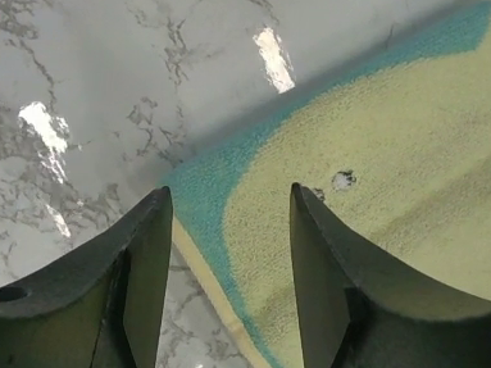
Measured from the fingertips, the yellow-and-teal towel at (476,148) is 14 centimeters away.
